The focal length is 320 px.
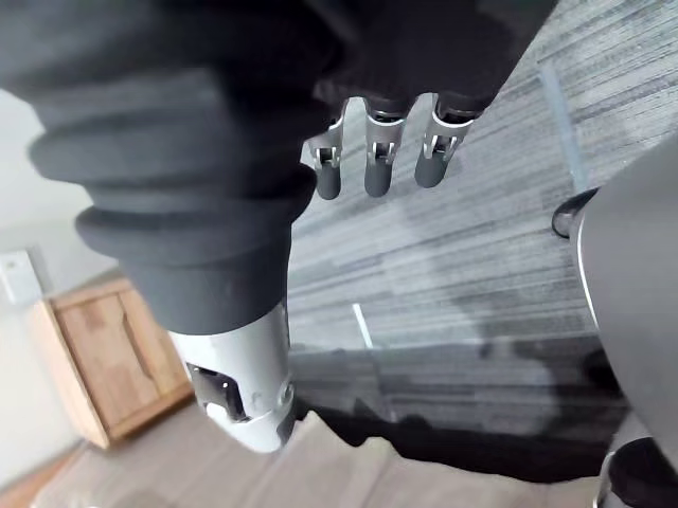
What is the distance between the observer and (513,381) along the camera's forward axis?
23.14 inches

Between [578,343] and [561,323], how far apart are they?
3.9cm

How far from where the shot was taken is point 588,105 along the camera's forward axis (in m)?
0.437

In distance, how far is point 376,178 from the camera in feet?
0.808

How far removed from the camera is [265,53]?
0.154 feet

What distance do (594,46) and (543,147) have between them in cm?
13.5

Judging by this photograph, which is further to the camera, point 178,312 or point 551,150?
point 551,150

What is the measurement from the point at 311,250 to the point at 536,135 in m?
0.487

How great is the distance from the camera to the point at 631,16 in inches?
15.32

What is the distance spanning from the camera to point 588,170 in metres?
0.456

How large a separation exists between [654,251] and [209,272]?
134 millimetres

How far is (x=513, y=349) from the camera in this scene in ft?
1.892

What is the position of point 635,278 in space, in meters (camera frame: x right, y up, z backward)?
(0.104, -0.004, -0.108)

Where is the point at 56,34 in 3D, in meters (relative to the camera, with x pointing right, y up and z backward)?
(-0.034, 0.029, -0.039)

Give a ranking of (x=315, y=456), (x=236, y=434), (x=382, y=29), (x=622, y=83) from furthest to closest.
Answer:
1. (x=315, y=456)
2. (x=622, y=83)
3. (x=236, y=434)
4. (x=382, y=29)

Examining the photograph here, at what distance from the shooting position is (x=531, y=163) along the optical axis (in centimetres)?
49.0

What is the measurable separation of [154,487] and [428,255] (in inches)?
31.34

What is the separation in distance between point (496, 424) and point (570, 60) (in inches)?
24.54

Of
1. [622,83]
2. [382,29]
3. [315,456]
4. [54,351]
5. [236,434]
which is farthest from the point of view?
[54,351]

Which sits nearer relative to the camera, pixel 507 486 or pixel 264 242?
pixel 264 242

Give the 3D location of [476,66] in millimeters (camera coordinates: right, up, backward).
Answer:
(37, 51, -80)

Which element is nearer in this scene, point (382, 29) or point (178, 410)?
point (382, 29)

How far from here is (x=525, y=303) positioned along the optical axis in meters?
0.545
